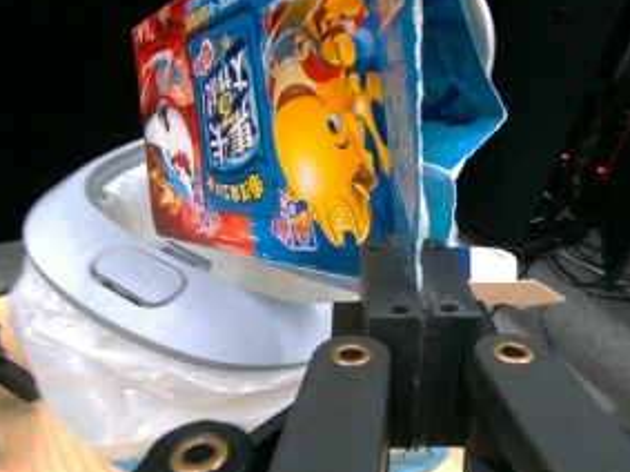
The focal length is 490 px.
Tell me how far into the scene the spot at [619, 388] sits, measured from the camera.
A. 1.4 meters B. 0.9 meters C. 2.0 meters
A.

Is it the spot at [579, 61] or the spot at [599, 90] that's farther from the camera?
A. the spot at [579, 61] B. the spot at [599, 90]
B.

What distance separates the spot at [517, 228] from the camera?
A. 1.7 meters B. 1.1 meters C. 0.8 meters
A.

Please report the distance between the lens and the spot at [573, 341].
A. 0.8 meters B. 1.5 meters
B.

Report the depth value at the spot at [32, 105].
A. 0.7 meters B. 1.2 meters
B.

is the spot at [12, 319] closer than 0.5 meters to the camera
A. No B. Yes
B.

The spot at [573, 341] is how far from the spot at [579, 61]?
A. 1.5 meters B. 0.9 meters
B.

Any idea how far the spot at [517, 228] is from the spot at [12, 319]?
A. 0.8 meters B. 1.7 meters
B.

